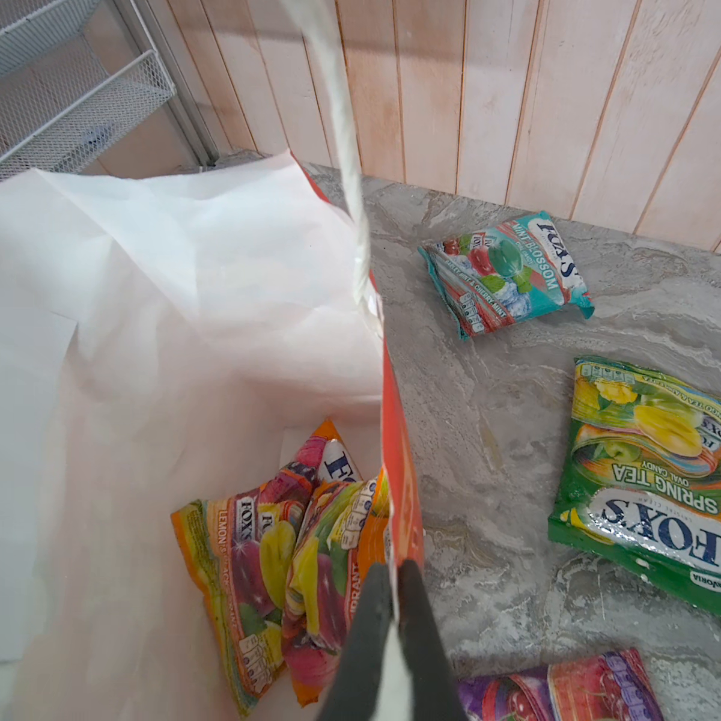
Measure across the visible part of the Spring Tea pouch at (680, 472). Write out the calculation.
Actual size ≈ 14.8 cm
Opposite edges: (646, 579), (706, 395)
Size in pixels = √((706 - 646)² + (579 - 395)²) = 194 px
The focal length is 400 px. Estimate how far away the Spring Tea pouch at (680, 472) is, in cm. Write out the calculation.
Depth = focal length · actual size / size in pixels = 400 · 14.8 / 194 = 30.5 cm
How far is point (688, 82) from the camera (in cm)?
33.6
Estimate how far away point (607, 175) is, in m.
0.419
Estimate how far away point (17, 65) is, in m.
0.422
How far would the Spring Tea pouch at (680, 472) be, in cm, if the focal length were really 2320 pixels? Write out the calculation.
Depth = focal length · actual size / size in pixels = 2320 · 14.8 / 194 = 177.0 cm
